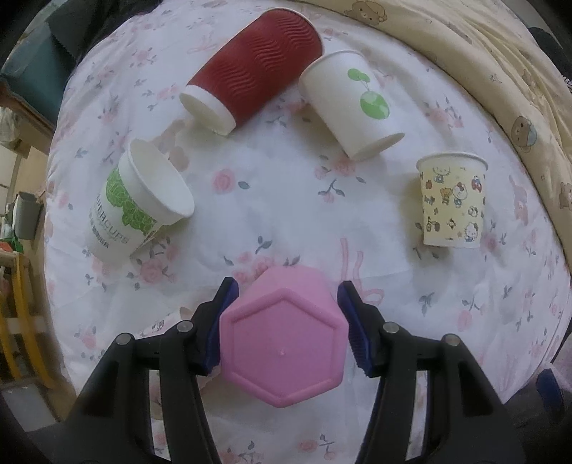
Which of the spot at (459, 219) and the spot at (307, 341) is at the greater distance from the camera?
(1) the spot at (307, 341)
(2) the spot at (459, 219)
2
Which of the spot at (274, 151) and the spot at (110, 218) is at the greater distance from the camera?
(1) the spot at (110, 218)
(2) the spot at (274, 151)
2
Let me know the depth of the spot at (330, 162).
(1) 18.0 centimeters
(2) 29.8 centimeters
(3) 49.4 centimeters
1
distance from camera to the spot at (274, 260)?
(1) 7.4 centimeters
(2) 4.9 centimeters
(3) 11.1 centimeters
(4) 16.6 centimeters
4
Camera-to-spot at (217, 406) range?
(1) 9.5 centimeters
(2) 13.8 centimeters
2
